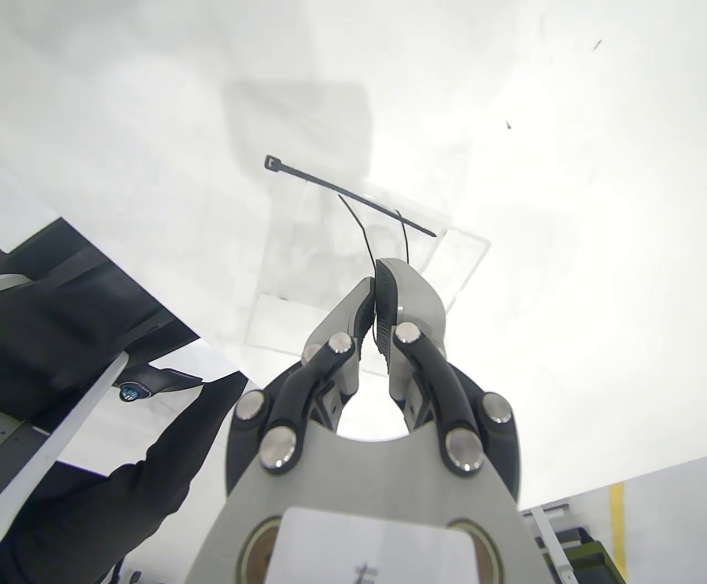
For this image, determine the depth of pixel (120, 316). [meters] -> 0.456 m
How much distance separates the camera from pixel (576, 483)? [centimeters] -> 29.0 cm
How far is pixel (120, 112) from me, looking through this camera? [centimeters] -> 11.7 cm
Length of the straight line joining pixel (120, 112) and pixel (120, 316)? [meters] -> 0.512 m
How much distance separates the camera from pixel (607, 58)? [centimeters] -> 11.5 cm
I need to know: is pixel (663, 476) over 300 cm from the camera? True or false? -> false
